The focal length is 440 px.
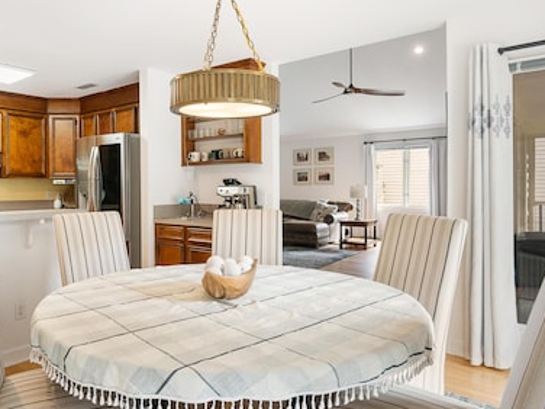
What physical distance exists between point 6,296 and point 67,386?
6.39ft

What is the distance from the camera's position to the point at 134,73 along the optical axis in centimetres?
431

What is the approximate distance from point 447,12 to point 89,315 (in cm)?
300

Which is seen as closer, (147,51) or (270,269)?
(270,269)

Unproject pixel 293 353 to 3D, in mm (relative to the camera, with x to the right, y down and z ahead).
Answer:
(47, 384, 1167)

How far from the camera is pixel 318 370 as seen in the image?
1095 millimetres

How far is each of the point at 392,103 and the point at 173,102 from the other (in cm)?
706

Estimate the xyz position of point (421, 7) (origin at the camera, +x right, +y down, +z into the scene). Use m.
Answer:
(0.96, -1.31, 3.02)

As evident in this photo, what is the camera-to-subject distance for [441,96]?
7661mm

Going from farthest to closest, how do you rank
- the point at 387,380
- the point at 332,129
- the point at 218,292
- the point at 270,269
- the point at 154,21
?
the point at 332,129
the point at 154,21
the point at 270,269
the point at 218,292
the point at 387,380

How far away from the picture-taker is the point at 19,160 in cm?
492

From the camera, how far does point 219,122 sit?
176 inches

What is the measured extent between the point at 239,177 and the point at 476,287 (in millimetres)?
2241

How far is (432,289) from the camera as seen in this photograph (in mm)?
2030

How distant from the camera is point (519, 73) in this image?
3.16m

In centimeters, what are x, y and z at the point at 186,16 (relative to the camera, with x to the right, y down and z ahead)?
(-61, -131, 294)

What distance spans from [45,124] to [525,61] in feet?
16.3

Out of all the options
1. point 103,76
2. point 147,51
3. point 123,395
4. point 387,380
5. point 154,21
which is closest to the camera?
point 123,395

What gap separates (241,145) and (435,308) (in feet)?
9.18

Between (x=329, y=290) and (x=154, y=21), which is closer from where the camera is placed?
(x=329, y=290)

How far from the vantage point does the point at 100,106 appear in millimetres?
5027

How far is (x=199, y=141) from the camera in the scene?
15.2 ft

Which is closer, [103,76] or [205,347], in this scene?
[205,347]
